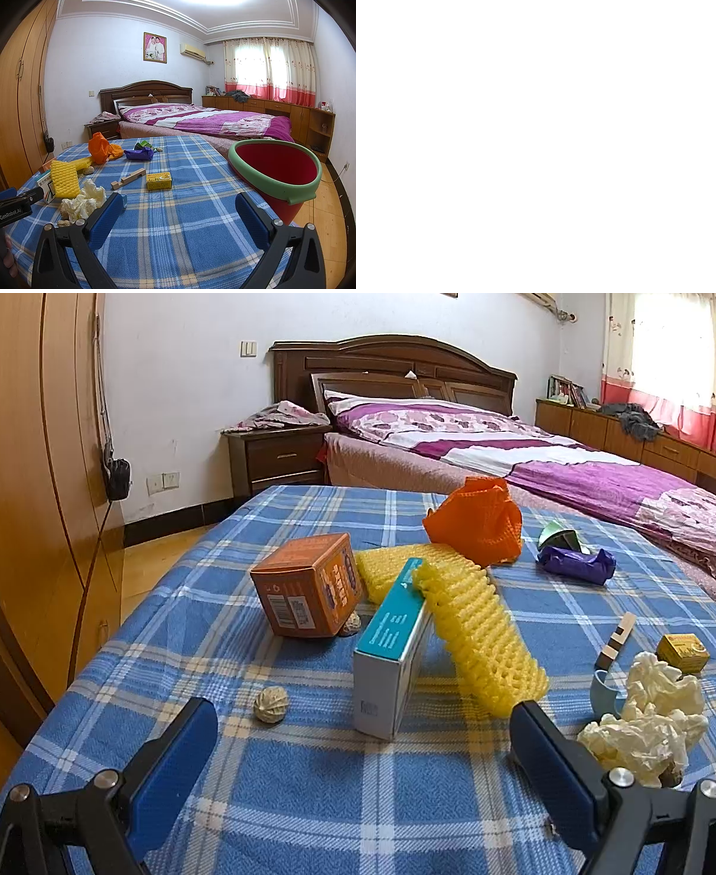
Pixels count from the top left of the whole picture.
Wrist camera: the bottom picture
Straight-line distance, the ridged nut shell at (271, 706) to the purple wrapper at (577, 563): 1 ft.
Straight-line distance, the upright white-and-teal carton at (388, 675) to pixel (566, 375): 13 ft.
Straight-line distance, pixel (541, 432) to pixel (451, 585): 9 ft.
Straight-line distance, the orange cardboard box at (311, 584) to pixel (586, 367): 13 ft.
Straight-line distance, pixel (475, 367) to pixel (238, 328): 6 ft.
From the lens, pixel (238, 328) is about 5 ft away.
